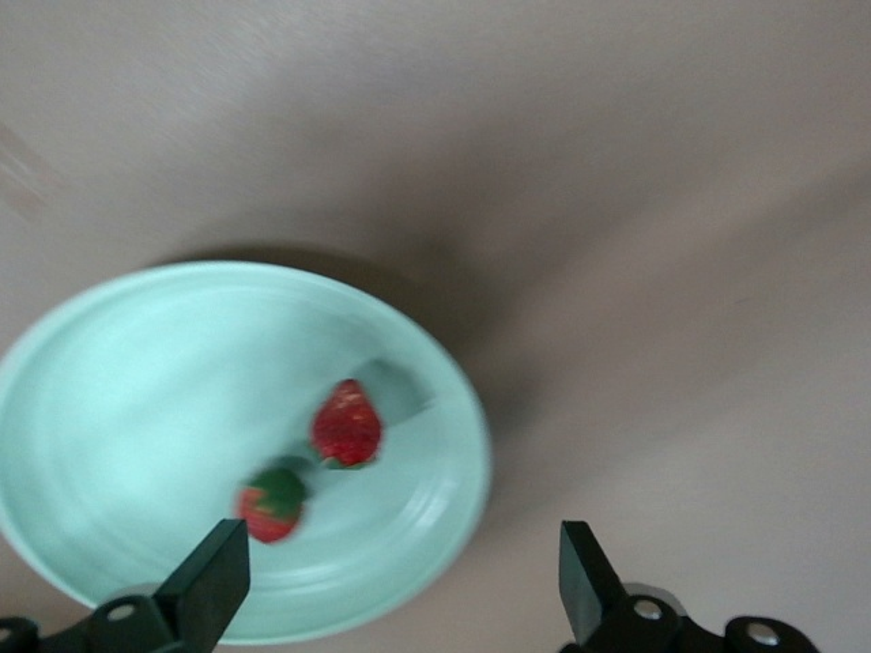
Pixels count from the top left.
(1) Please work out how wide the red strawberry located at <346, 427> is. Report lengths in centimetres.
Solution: 2.9 centimetres.
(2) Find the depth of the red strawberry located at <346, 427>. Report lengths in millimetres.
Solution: 208 millimetres.
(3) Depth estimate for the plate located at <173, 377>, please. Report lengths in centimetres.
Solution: 21.6 centimetres.
